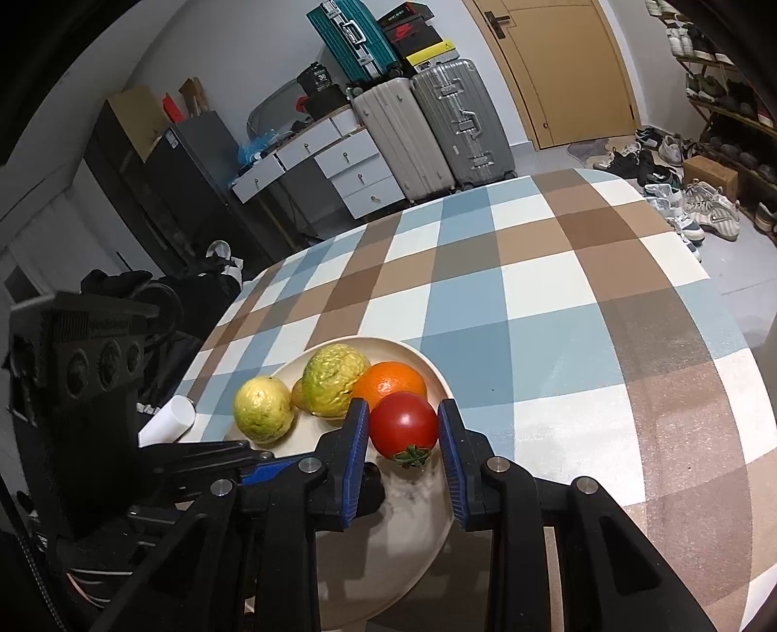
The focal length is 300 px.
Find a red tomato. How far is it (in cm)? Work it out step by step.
Location: (403, 424)
Edge pixels: (387, 458), (419, 395)
Apparent span = sqrt((419 - 387)**2 + (458 - 395)**2) = 71 px
Actual span ~ 3.0 cm
Distance = focal length * actual span / apparent span = 300 * 3.0 / 71 = 12.7 cm
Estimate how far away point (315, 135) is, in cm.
134.2
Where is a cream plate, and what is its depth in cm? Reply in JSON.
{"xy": [368, 565], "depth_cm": 12.1}
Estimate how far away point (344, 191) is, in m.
1.602
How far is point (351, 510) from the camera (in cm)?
7.2
